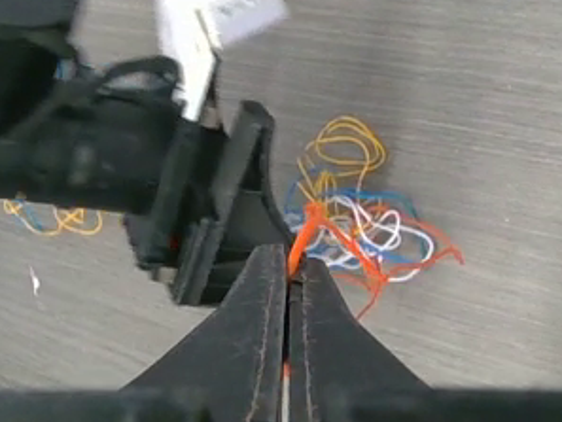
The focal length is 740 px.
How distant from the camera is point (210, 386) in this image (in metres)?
0.084

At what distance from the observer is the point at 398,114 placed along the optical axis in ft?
1.556

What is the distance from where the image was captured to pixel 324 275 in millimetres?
130

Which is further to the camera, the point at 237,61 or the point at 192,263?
the point at 237,61

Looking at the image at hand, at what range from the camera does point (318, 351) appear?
95mm

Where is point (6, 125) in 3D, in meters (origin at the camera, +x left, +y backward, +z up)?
(0.107, -0.291, 0.033)

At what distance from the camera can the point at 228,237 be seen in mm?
353

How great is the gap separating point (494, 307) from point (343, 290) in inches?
3.75

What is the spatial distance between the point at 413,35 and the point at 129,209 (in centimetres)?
23.4

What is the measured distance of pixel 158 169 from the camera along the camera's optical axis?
336mm

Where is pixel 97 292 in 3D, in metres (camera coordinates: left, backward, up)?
(0.136, -0.556, -0.060)

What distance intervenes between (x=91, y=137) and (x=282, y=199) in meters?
0.200

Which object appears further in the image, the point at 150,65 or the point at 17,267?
the point at 17,267

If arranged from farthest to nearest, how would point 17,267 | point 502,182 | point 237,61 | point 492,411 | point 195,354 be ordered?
point 17,267 → point 237,61 → point 502,182 → point 195,354 → point 492,411

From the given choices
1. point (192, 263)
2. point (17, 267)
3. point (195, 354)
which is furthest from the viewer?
point (17, 267)

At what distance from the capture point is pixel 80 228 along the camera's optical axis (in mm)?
571

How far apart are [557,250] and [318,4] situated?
0.229 meters

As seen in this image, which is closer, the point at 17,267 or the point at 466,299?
the point at 466,299

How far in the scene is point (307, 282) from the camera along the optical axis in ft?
0.409

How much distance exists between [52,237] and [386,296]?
0.896 ft

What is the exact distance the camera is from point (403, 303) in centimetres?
45.7

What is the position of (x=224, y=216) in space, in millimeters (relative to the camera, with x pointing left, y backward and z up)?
(26, -338, -2)

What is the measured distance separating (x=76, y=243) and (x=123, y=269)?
4.9 cm
